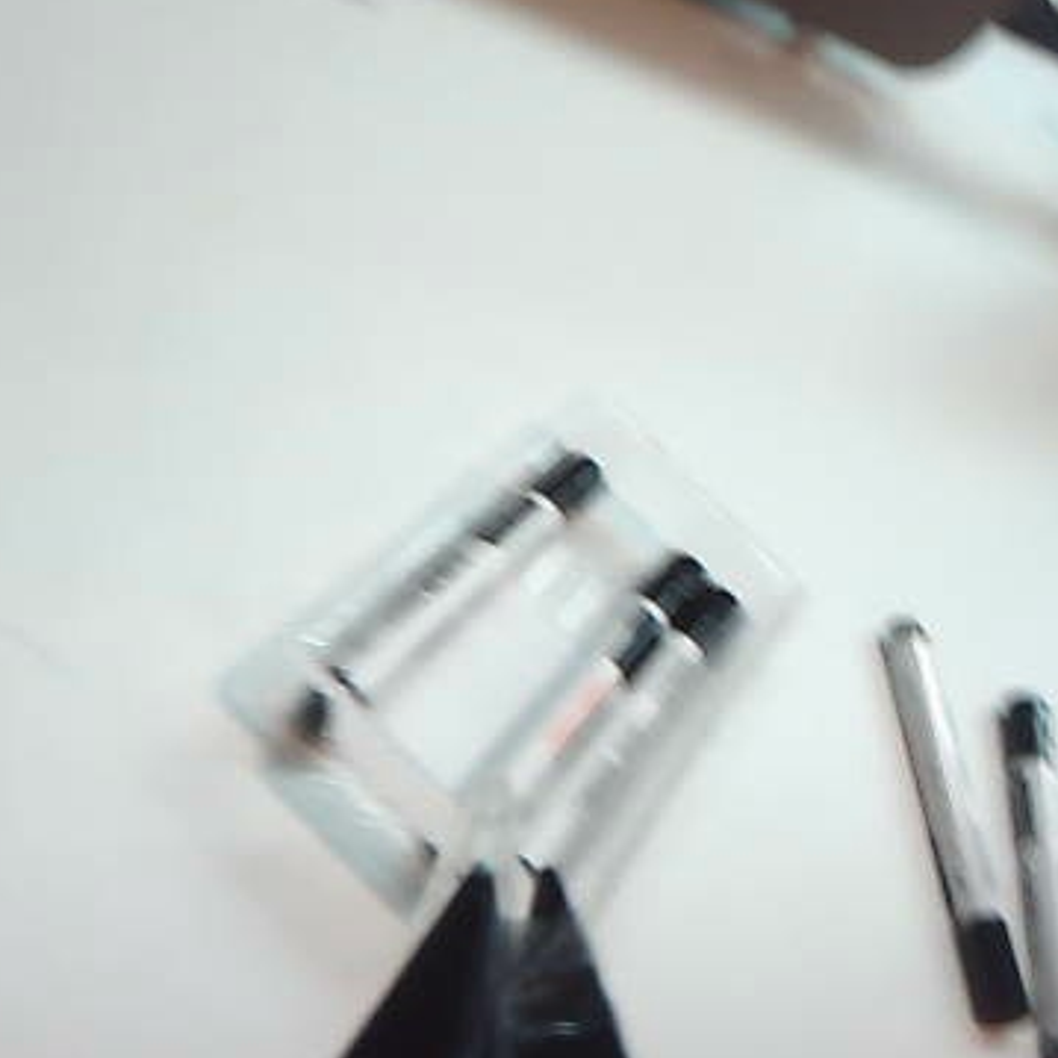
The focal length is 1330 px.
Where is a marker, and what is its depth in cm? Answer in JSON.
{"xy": [997, 994], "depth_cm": 40.9}
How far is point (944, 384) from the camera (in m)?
0.67
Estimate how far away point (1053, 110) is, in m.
1.08
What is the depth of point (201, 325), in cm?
40.3
